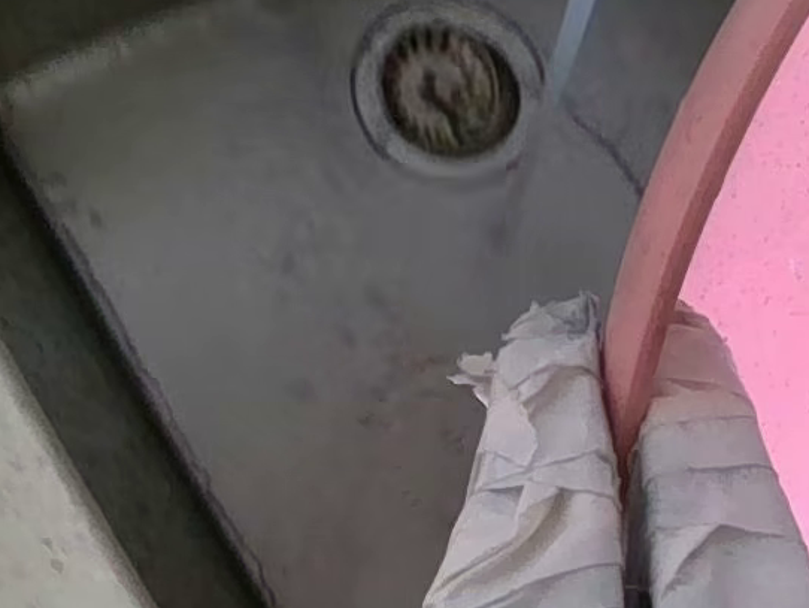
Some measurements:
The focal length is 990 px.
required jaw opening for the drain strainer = 0.101 metres
